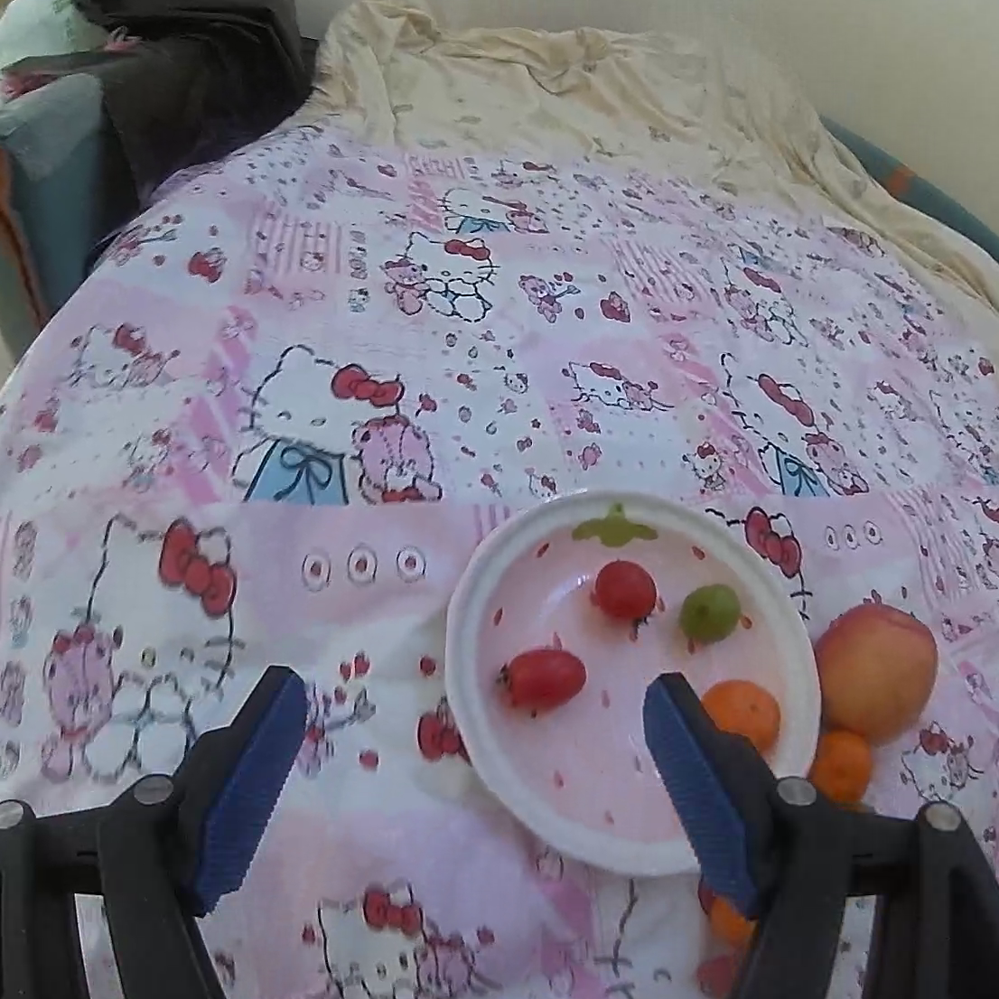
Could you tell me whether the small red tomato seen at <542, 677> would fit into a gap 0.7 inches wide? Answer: Nope
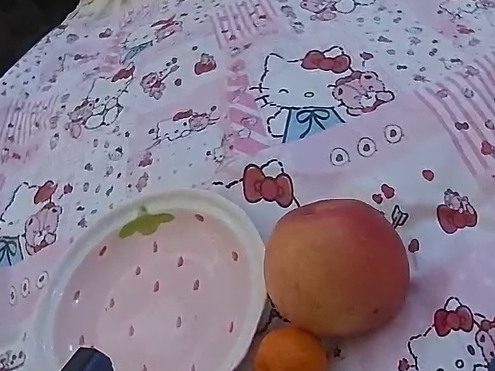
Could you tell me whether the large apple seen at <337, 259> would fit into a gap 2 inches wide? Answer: Nope
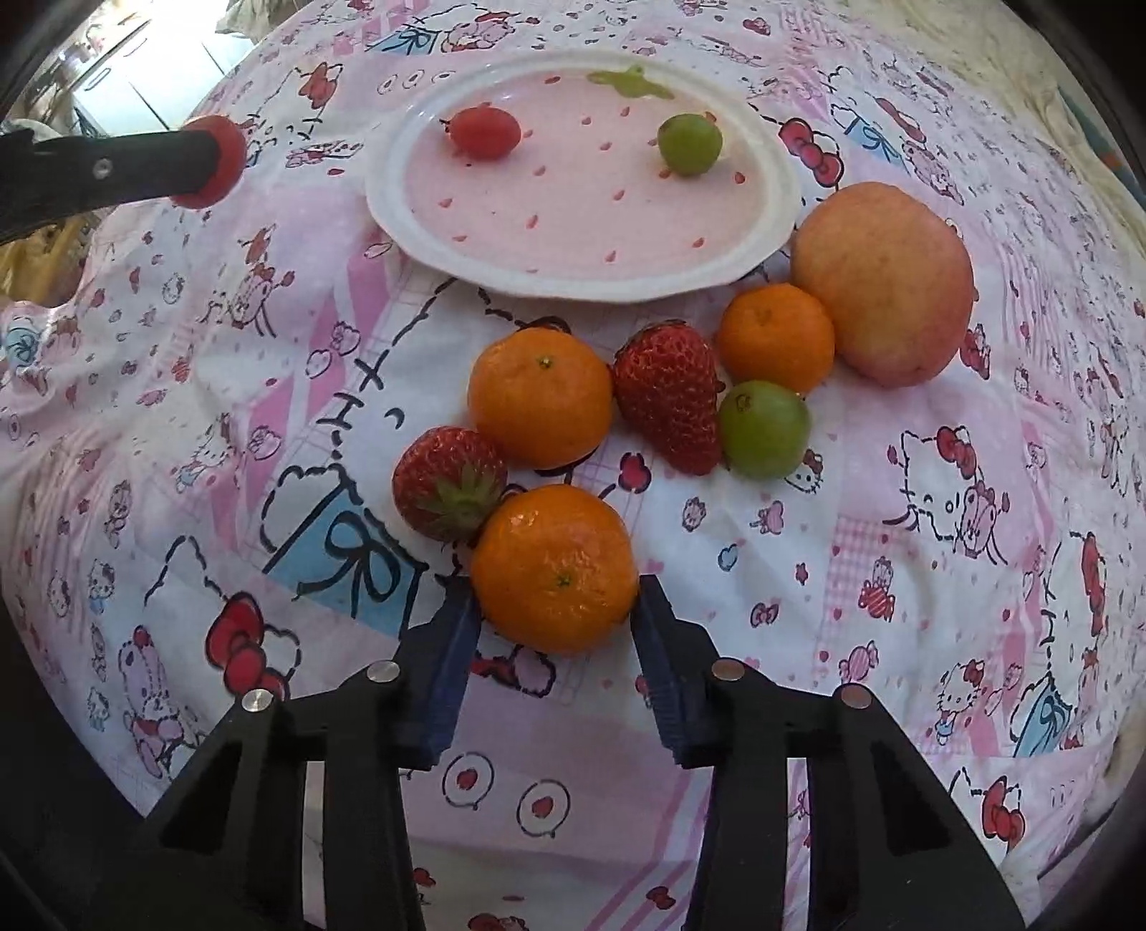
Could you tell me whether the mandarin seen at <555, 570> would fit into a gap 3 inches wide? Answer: Yep
